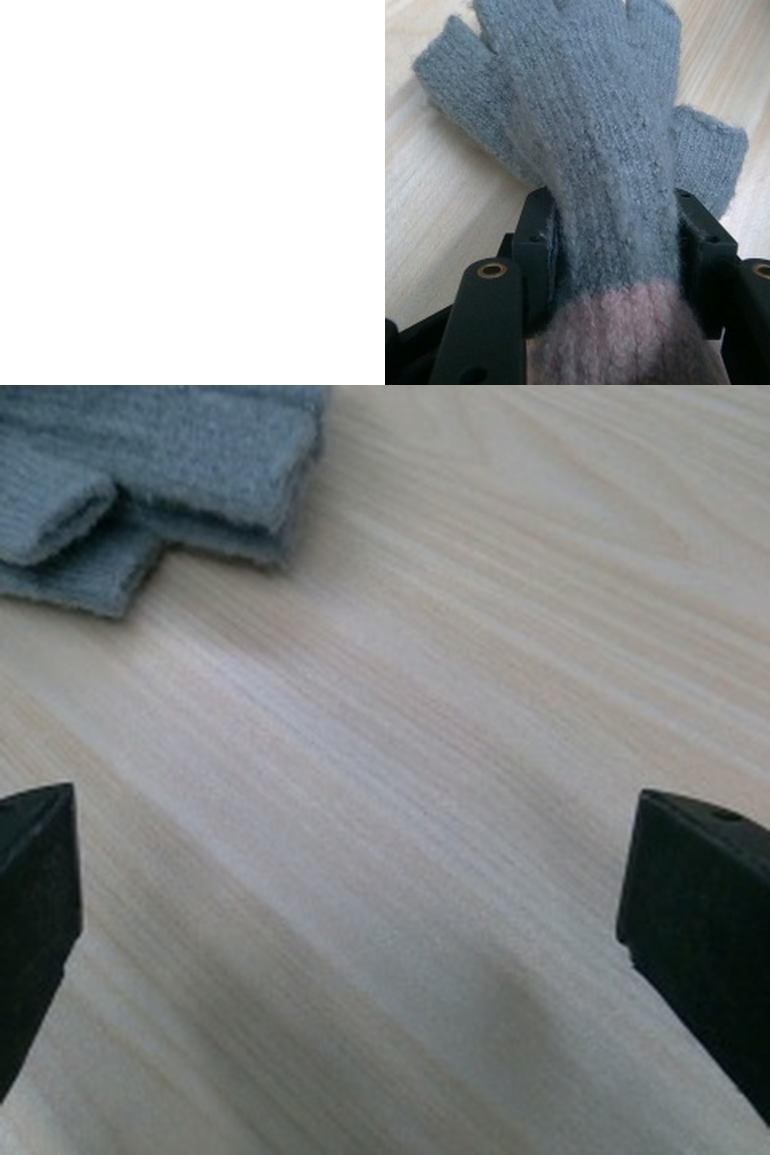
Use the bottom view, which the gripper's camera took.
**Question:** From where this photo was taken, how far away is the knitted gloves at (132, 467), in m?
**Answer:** 0.147 metres.

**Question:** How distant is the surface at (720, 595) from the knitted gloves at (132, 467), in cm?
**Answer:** 13.8 centimetres.

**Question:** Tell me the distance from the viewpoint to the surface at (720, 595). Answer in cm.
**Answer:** 17.4 centimetres.

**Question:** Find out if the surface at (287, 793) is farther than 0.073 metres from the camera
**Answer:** Yes.

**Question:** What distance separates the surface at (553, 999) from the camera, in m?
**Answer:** 0.125 metres.

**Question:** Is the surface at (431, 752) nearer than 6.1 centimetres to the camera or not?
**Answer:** No.

